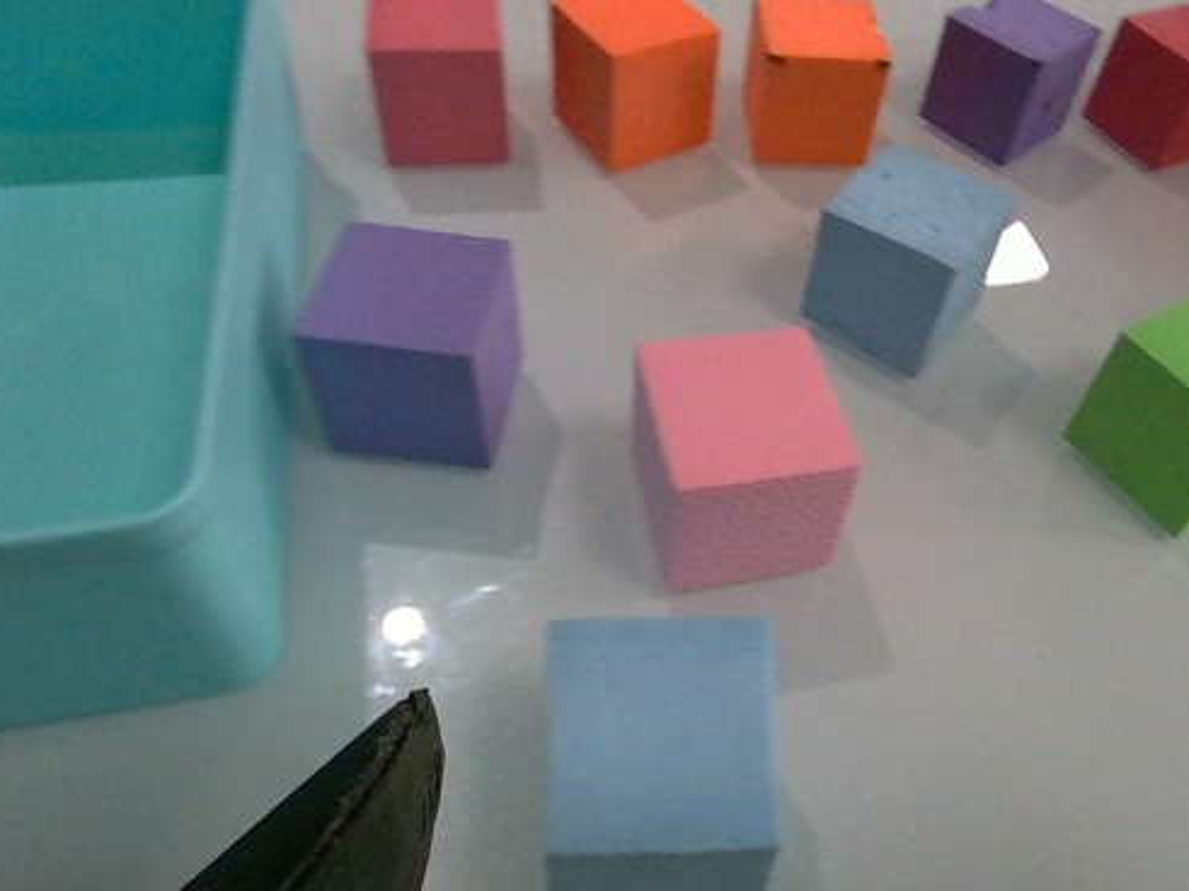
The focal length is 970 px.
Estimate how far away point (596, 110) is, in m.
0.45
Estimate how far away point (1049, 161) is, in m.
0.53
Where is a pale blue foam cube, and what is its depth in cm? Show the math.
Pixel: (911, 228)
Endpoints: (855, 346), (946, 165)
Apparent size = √((946 - 855)² + (346 - 165)²) = 203 px
Real size ≈ 8.3 cm
Distance = focal length · real size / apparent size = 970 · 8.3 / 203 = 39.7 cm
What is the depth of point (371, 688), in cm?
30.1
